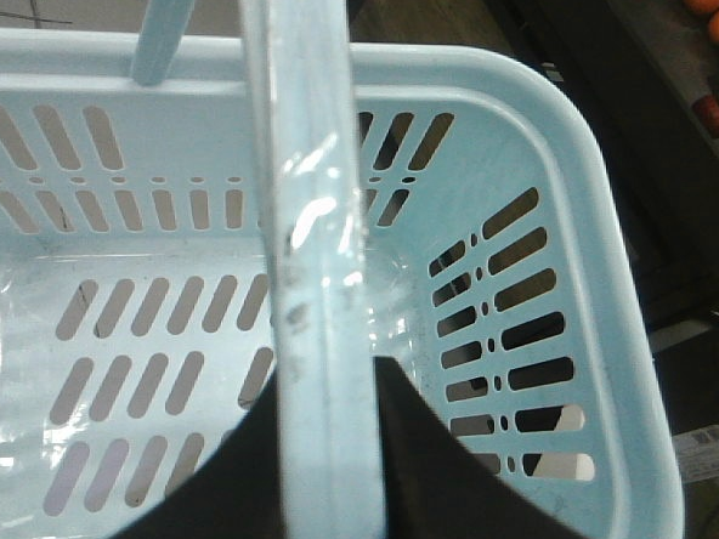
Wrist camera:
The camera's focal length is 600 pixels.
**Is point (647, 177) more remote from the camera than point (598, 495)?
a) No b) Yes**
b) Yes

**Estimate depth: point (57, 170).
a) 24.4 cm b) 46.8 cm c) 89.6 cm d) 12.7 cm**
a) 24.4 cm

**Between point (562, 202) and point (435, 355), what's closest to the camera?
a) point (562, 202) b) point (435, 355)**
a) point (562, 202)

**Point (417, 324) is how far from the camera?
a) 9.6 cm b) 17.8 cm c) 5.2 cm d) 33.1 cm**
d) 33.1 cm

**camera to point (241, 55) distance pls
a) 20.4 cm b) 14.1 cm**
a) 20.4 cm

**Determine the distance from point (598, 495) to point (647, 177).
a) 44.4 cm b) 83.6 cm c) 157.4 cm**
b) 83.6 cm

